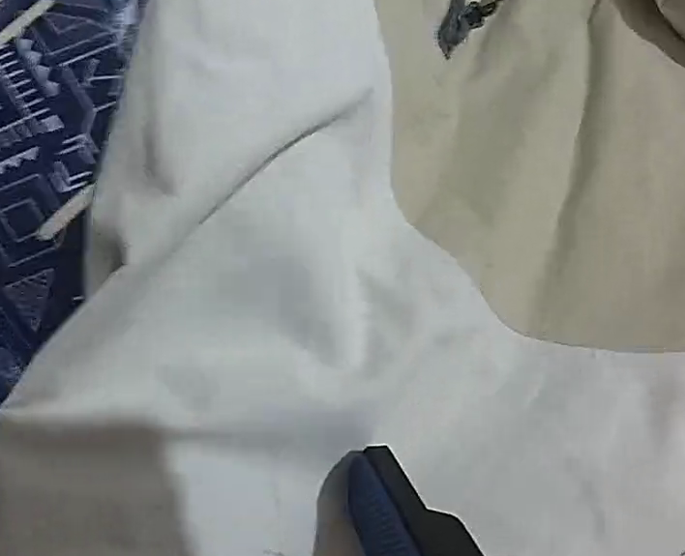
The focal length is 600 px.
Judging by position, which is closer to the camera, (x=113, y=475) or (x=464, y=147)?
(x=113, y=475)

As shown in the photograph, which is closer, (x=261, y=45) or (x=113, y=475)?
(x=113, y=475)

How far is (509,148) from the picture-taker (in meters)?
0.16

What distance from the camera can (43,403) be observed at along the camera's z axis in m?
0.08

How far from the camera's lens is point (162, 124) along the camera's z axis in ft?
0.31

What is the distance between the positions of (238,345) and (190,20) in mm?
58

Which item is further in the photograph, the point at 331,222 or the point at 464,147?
the point at 464,147

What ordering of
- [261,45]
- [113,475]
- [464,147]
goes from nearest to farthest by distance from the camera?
[113,475] → [261,45] → [464,147]

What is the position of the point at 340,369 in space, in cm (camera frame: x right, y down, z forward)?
(0.0, 1.7, 10.7)

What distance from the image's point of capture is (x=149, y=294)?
0.304ft

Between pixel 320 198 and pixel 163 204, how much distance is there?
0.03 m

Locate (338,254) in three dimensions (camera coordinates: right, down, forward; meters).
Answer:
(-0.001, -0.004, 0.111)

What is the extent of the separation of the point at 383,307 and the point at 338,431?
0.03 metres

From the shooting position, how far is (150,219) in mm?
95

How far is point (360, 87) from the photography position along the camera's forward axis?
0.12 metres

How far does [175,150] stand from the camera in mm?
95

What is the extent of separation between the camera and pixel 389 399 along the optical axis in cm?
11.4

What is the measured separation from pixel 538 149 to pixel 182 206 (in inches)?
4.17

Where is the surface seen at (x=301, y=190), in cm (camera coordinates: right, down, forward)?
(-0.7, -1.6, 11.0)

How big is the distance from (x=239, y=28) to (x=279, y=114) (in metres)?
0.02

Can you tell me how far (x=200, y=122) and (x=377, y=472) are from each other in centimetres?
6.7

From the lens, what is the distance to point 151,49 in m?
0.09

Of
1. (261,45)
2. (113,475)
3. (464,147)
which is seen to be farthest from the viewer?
(464,147)
